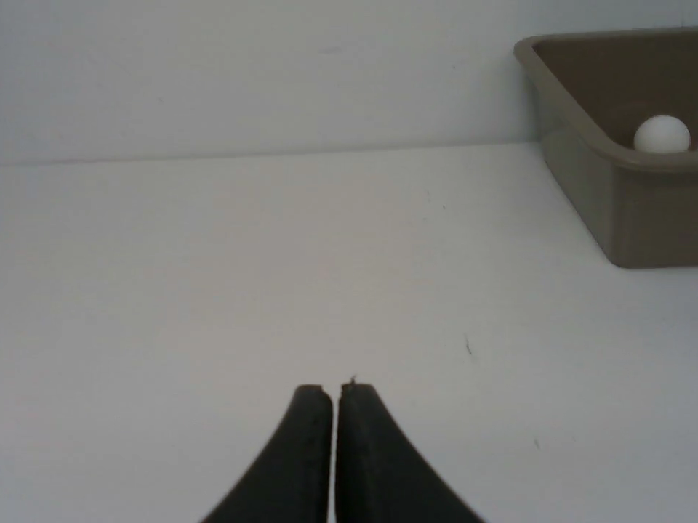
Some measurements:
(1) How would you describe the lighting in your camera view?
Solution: The lighting is fairly dim and even, with no strong glare.
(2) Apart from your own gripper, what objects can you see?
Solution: A brownish-grey bin and a white rounded object
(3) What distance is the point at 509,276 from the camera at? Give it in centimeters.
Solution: 42.8
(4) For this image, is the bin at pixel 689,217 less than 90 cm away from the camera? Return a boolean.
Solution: True
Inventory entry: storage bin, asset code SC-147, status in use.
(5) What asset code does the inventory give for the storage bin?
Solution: The storage bin's asset code is SC-147.
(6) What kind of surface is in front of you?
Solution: A plain white surface with a few dark marks
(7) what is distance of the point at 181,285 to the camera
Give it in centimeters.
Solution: 42.4
